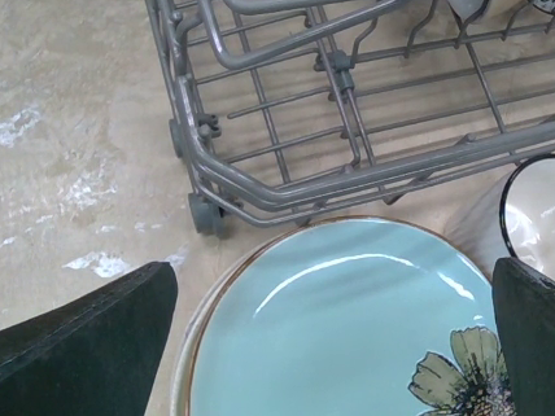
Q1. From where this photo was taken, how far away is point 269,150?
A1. 15.2 in

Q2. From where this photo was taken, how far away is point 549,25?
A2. 16.9 in

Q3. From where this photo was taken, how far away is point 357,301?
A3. 13.1 in

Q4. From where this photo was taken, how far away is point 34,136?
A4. 15.2 in

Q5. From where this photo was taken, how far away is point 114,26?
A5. 16.3 in

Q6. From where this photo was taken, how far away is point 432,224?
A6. 15.8 in

